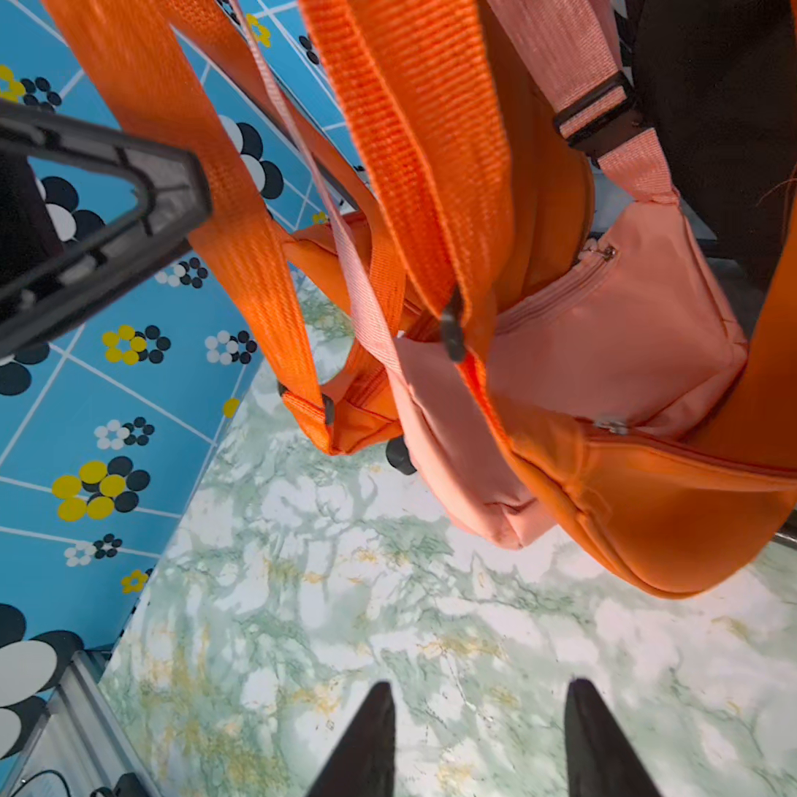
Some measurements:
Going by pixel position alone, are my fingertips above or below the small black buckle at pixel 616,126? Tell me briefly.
The fingertips appear below the small black buckle at pixel 616,126 in the camera image.
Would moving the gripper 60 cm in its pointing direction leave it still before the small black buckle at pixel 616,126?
No.
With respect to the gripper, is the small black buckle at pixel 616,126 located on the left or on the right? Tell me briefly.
The answer is right.
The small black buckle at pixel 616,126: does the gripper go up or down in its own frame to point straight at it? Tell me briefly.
Move up.
